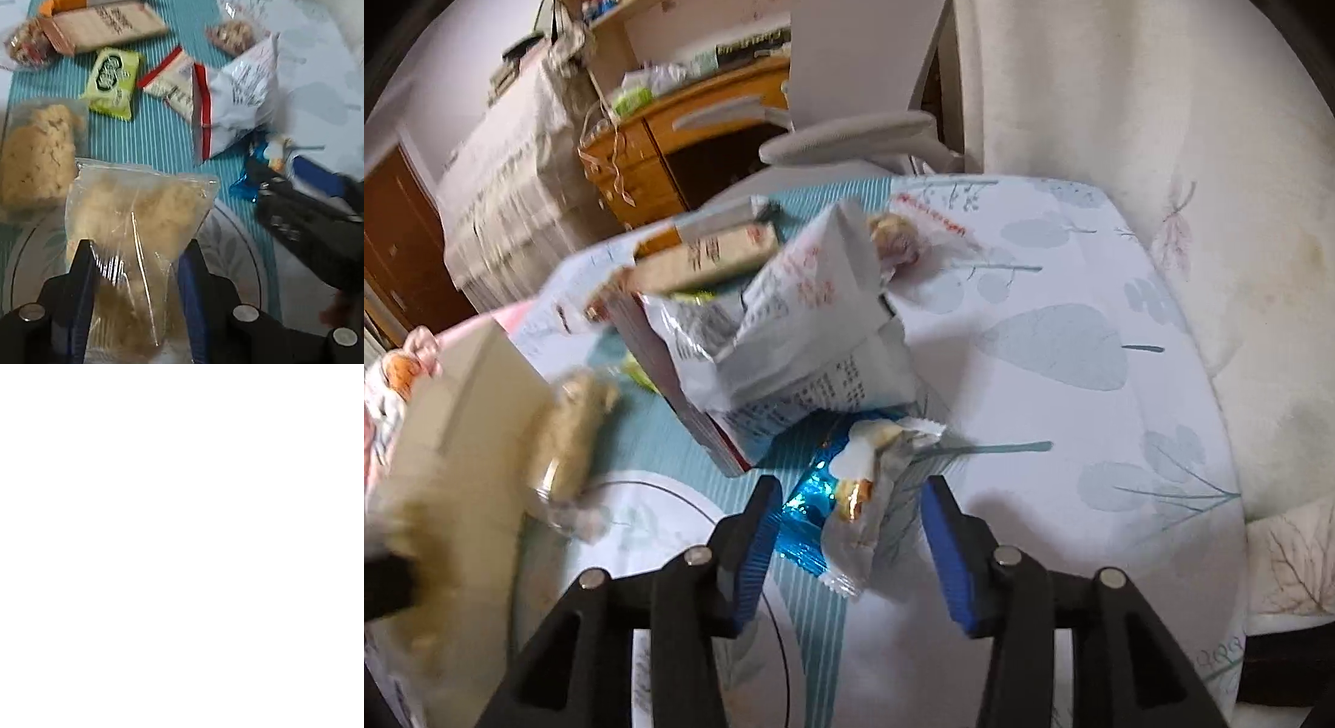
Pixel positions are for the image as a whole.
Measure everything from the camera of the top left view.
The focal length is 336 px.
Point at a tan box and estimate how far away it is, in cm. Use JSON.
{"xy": [108, 24], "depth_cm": 31.1}
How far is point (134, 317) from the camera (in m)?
0.11
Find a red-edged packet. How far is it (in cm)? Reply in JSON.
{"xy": [170, 78], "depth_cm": 29.8}
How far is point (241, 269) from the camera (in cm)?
25.2
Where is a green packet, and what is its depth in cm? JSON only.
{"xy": [114, 78], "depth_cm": 29.1}
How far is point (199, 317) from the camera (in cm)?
7.9
